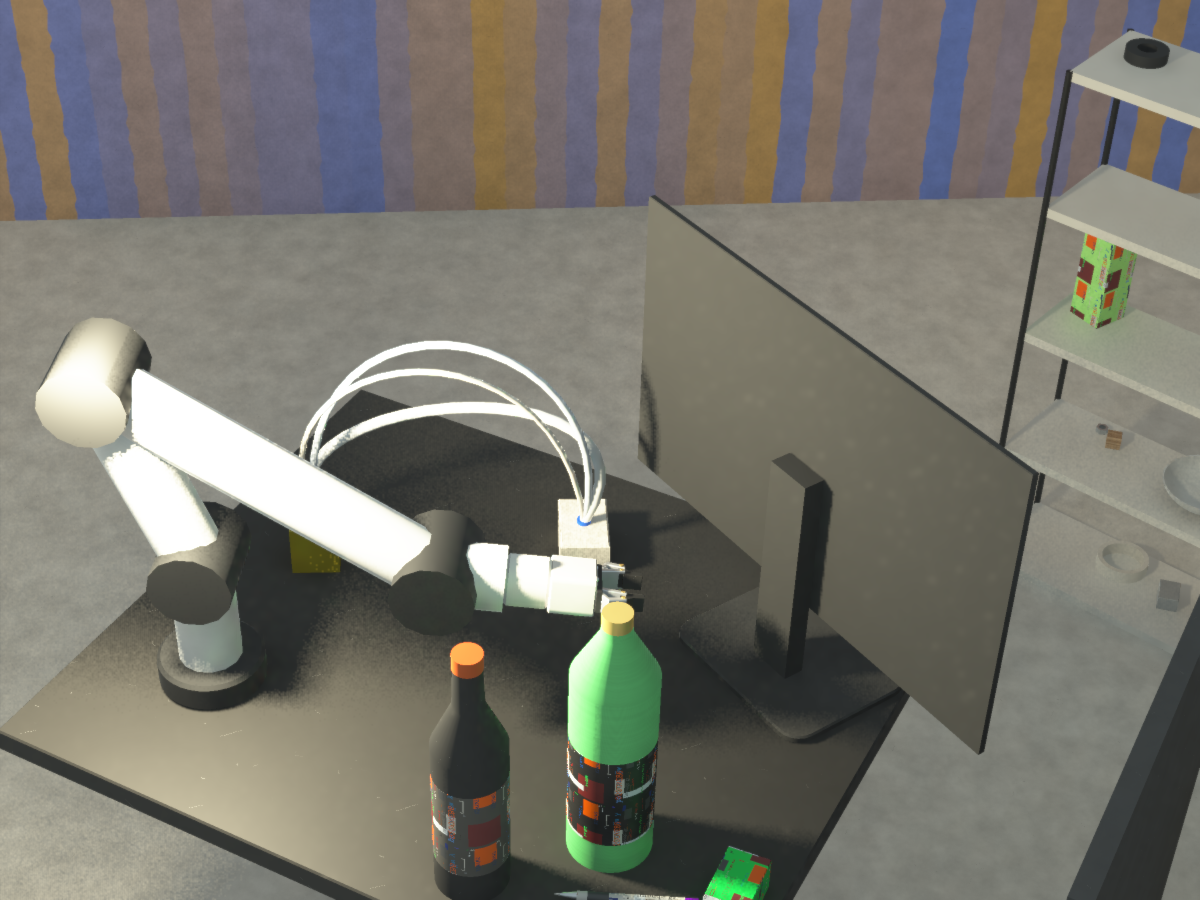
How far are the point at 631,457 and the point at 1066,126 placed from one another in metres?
1.46

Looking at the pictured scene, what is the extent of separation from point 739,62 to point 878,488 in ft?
8.78

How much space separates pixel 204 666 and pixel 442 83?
2542mm

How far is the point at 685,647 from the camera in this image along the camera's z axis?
2301mm

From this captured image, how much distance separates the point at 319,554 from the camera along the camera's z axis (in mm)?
2368

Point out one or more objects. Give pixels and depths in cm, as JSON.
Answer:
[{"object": "bottle", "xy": [470, 787], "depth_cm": 190.3}]

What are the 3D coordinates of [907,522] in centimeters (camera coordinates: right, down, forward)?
(30.2, 7.1, 200.3)

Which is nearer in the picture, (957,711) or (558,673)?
(957,711)

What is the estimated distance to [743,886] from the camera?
197.7 cm

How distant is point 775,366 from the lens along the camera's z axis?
2.10 m

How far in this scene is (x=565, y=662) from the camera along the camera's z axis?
2277 millimetres

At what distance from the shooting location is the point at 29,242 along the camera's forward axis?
4.56 meters

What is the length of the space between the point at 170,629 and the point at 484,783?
0.56m

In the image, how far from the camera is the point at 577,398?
4.14 m

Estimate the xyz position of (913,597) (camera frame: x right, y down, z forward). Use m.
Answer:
(0.313, 0.147, 2.038)

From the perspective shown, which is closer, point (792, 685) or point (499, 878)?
point (499, 878)

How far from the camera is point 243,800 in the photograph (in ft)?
6.90

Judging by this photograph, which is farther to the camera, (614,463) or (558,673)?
(614,463)
